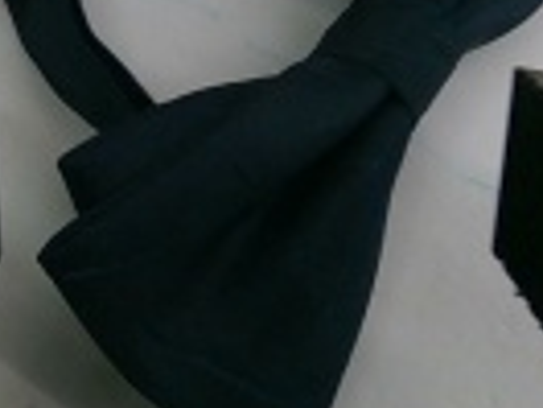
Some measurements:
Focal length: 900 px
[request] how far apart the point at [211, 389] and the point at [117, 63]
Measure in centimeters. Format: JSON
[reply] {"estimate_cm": 5.4}
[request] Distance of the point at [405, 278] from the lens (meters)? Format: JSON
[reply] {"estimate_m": 0.146}
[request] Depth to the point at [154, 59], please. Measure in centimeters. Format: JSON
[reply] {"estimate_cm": 15.0}
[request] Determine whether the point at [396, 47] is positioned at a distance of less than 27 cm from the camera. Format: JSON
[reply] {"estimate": true}
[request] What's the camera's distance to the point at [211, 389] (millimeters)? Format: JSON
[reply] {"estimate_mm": 116}
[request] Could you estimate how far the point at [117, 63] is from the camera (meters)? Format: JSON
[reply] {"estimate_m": 0.141}
